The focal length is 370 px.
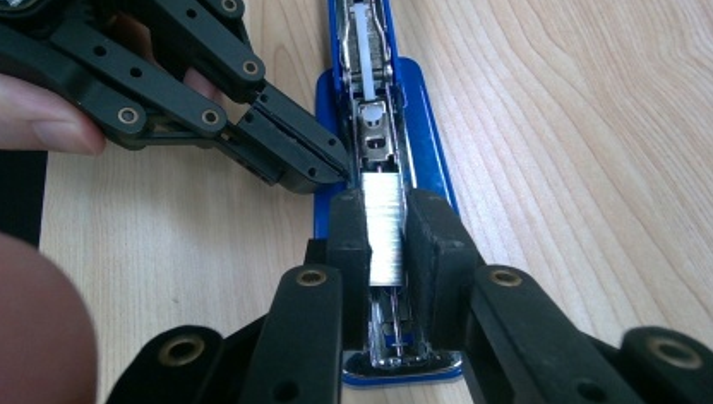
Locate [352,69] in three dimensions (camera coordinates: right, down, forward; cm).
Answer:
(-0.2, -5.1, 14.3)

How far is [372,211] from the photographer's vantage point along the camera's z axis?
0.099m

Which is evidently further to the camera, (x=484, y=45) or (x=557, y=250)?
(x=484, y=45)

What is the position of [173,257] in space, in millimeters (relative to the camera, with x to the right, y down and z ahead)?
(-78, 24, 158)

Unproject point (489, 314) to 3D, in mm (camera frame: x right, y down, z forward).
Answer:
(22, 19, 62)

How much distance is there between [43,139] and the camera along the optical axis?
0.342 ft

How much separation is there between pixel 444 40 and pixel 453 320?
15.0 cm

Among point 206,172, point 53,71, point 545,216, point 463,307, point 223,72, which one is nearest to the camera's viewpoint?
point 463,307

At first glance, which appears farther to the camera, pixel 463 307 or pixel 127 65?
pixel 127 65

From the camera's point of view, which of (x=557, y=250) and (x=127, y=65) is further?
(x=557, y=250)

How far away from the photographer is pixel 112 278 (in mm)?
158

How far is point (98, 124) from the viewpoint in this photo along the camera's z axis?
104mm

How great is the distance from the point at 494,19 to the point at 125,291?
0.210m

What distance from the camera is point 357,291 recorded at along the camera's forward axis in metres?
0.073

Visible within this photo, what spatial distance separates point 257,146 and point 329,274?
0.067 meters

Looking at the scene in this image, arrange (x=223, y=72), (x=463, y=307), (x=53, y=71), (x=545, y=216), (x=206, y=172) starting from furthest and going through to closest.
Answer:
1. (x=206, y=172)
2. (x=545, y=216)
3. (x=223, y=72)
4. (x=53, y=71)
5. (x=463, y=307)

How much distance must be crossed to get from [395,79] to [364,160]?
1.41 inches

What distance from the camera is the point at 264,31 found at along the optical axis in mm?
197

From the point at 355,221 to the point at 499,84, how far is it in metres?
0.125

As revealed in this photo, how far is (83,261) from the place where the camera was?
0.533 feet

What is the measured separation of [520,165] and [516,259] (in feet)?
0.131

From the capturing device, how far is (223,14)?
4.73 inches

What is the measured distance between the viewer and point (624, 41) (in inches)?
6.66
